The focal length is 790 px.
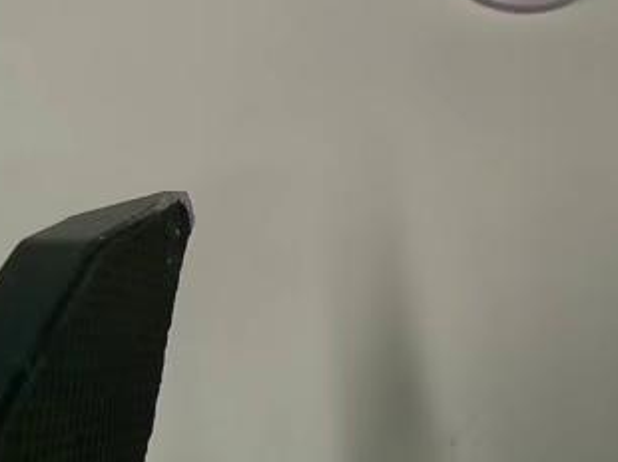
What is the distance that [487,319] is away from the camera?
0.18m

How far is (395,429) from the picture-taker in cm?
17.5

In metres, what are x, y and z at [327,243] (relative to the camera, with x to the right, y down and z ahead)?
(0.005, 0.003, 0.198)

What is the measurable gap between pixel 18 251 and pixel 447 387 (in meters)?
0.12

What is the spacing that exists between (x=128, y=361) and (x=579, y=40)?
0.18 meters

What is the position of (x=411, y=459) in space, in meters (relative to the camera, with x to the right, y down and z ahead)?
(0.022, 0.048, 0.172)

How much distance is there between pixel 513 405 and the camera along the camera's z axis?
17.3cm

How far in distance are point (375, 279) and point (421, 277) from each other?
11 mm

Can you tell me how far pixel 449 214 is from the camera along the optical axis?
19.8cm

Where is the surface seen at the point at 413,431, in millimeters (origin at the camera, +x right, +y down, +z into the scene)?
(23, 43, 174)

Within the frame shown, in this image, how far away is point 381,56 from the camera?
22.5 centimetres

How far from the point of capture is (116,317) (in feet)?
0.26

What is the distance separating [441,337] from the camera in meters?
0.18

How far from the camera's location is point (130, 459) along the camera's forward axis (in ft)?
0.27

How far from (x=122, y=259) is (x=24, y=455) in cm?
2.3

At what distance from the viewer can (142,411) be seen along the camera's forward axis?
0.09 metres
